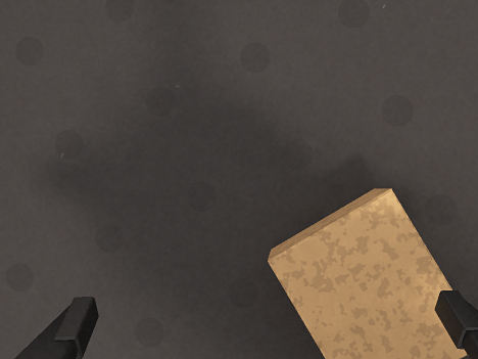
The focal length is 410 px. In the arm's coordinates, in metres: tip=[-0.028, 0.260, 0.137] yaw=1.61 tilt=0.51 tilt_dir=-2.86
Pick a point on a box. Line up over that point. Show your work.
Box: at (368, 295)
Going straight down, the gripper lands at: (278, 262)
Offset right in the image ≈ 0.034 m
Offset up in the image ≈ -0.006 m
Image right, in the arm's axes = (cos(yaw), sin(yaw)) = (cos(1.61), sin(1.61)) = (-0.039, 0.999)
Image up, in the arm's axes = (-sin(yaw), cos(yaw)) = (-0.999, -0.039)
Move = offset right × image right + offset up × image up = 0.034 × (-0.039, 0.999) + (-0.006) × (-0.999, -0.039) = (0.005, 0.034) m
Goal = tip + move = (-0.028, 0.260) + (0.005, 0.034) = (-0.023, 0.294) m
Distance to move = √(0.005² + 0.034²) = 0.034 m
Lined up before moving (within 0.02 m)? 0.034 ≥ 0.02, so no
